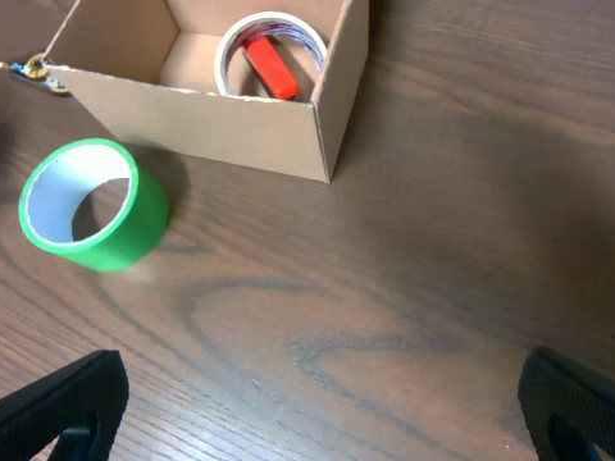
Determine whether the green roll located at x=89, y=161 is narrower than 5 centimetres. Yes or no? No.
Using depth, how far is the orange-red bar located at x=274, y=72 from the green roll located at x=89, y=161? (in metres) About 0.160 metres.
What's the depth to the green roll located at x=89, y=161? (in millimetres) About 320 millimetres.
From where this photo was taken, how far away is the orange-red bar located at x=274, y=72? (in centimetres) About 32.3 centimetres.
